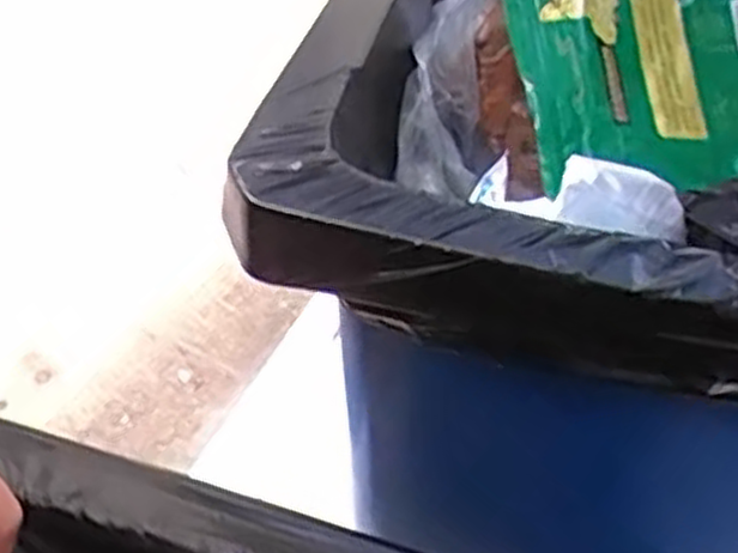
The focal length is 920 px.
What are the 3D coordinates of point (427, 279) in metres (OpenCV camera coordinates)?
(0.029, 0.001, 0.467)

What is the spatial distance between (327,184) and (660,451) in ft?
0.98

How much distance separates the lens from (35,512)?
1.080 ft

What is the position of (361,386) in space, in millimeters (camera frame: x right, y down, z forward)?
(-6, 79, 675)

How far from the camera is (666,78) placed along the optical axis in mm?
639

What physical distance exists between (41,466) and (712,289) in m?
0.30

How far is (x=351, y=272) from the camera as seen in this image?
18.80 inches

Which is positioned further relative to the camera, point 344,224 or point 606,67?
point 606,67

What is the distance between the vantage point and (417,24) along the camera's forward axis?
68.8 cm

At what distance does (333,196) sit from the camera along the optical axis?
464mm

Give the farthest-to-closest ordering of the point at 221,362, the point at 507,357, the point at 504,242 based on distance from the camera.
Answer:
the point at 221,362, the point at 507,357, the point at 504,242

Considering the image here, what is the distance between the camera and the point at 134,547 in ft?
1.05

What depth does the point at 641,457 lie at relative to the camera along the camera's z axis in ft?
2.02

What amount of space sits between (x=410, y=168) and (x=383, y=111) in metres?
0.05

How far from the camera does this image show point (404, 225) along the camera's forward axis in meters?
0.45

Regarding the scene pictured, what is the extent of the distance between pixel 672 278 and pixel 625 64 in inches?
10.14

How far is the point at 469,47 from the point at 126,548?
0.45 m

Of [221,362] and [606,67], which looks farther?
[221,362]

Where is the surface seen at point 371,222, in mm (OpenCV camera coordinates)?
(1, -27, 452)

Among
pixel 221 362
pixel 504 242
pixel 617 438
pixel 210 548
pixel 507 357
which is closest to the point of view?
pixel 210 548

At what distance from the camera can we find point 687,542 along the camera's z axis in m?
0.62

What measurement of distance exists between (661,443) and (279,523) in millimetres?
353

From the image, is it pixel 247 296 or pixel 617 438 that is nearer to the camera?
pixel 617 438
